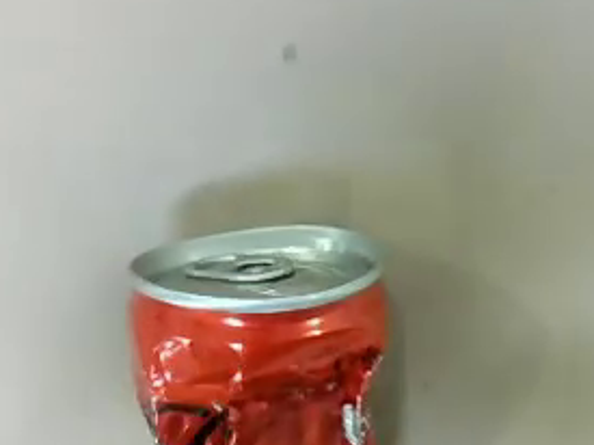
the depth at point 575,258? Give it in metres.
0.180
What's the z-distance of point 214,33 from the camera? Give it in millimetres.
174
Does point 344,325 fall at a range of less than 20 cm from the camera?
yes
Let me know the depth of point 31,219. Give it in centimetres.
18.8
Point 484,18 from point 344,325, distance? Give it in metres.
0.075
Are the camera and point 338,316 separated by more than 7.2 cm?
yes
